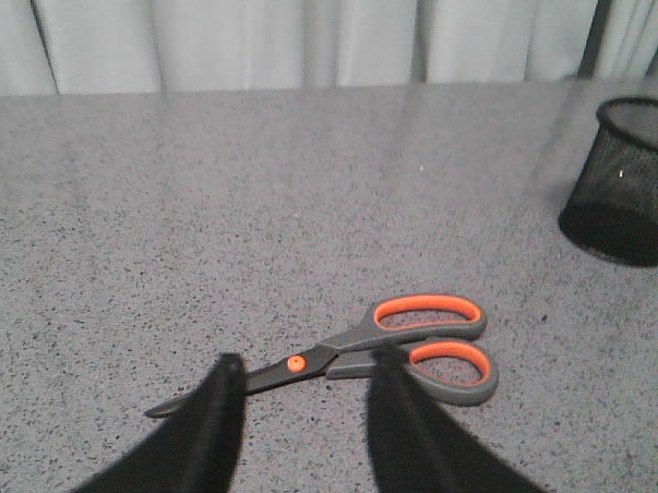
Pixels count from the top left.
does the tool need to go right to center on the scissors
yes

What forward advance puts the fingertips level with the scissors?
16.4 cm

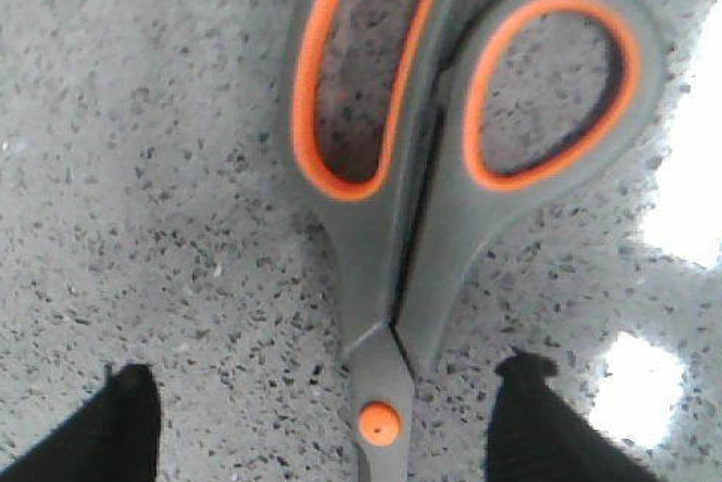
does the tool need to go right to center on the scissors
yes

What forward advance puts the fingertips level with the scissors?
5.8 cm

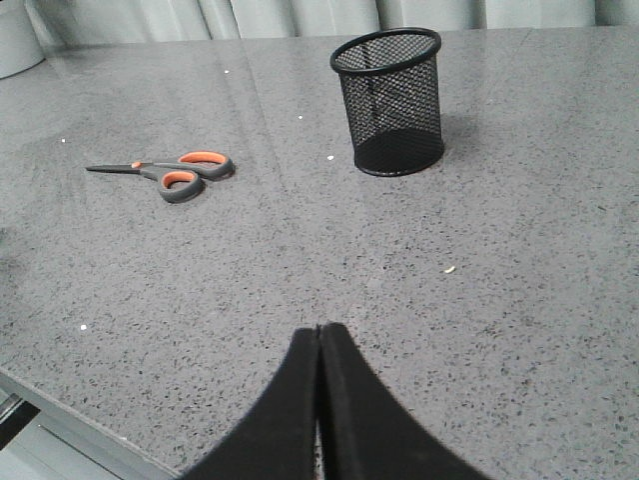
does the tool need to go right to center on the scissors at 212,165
no

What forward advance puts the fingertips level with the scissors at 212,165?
40.3 cm

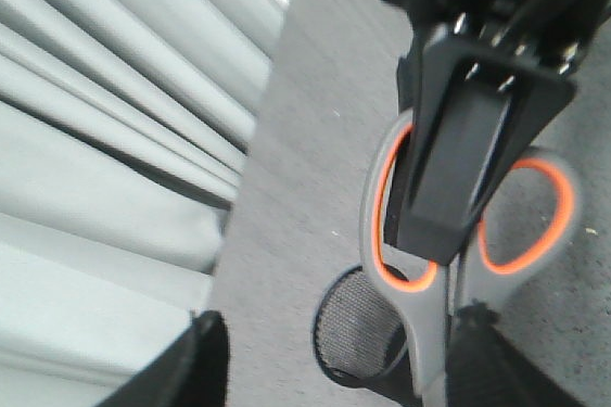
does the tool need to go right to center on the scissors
yes

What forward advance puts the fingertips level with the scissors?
7.6 cm

